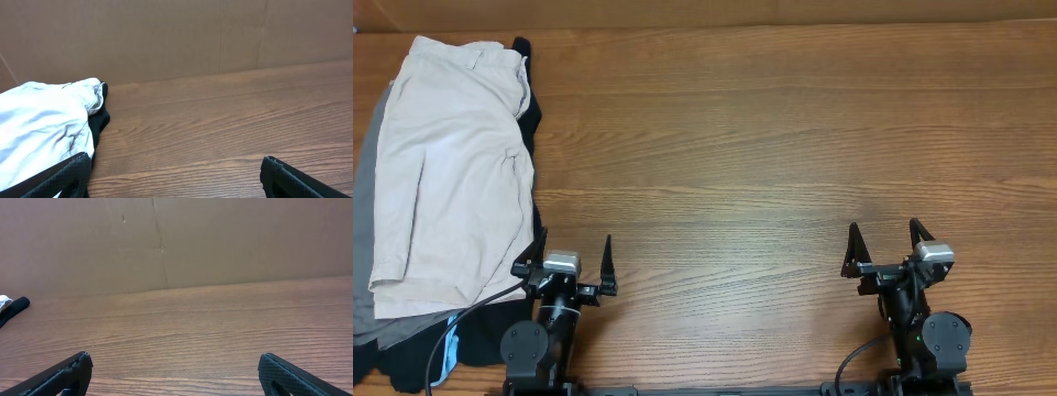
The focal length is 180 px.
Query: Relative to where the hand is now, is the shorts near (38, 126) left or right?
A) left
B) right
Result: A) left
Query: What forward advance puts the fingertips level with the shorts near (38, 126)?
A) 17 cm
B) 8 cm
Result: A) 17 cm
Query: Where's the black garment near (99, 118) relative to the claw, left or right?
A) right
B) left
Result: B) left
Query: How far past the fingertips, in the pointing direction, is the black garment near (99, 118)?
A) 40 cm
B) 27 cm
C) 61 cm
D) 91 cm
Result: B) 27 cm
